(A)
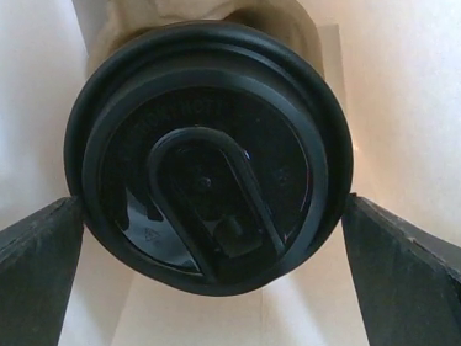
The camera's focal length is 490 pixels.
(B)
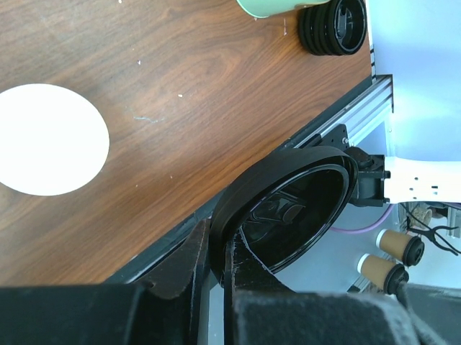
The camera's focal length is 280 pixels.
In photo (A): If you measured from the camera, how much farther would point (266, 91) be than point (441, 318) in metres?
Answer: 0.039
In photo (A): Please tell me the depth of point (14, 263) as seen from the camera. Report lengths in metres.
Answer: 0.101
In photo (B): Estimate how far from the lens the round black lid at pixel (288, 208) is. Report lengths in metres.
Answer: 0.167
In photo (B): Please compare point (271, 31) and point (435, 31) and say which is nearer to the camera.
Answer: point (271, 31)
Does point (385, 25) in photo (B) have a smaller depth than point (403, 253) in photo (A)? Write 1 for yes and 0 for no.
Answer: 0
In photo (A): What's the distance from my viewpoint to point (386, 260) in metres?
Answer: 0.113
